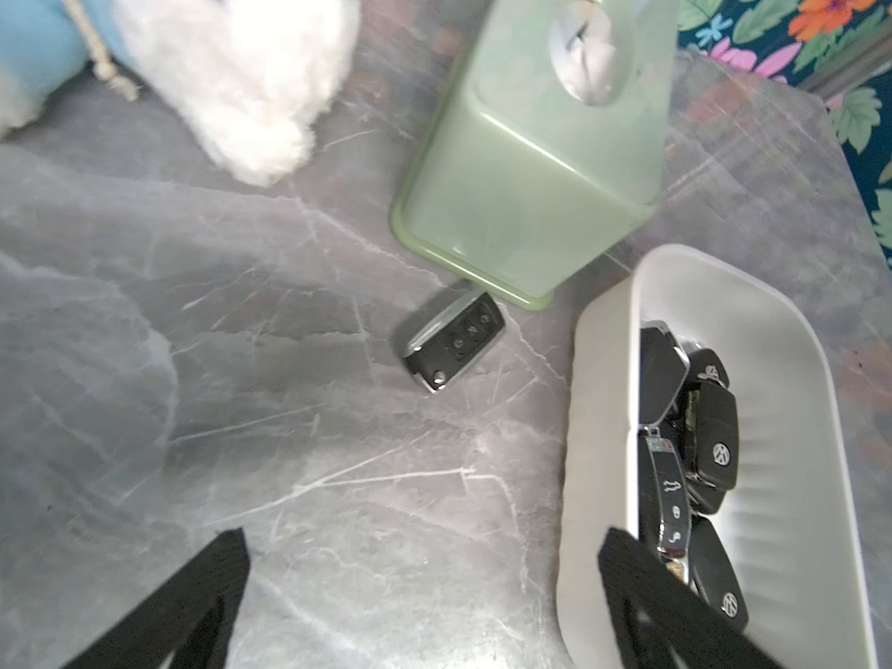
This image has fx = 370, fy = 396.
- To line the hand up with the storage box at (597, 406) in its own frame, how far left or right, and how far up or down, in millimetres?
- Right by 94 mm / down by 40 mm.
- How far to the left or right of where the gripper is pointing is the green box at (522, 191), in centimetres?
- Right by 4.2 cm.
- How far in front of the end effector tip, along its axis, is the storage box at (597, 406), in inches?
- Approximately 4.3 in.
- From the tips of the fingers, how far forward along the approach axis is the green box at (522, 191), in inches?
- Approximately 4.8 in.
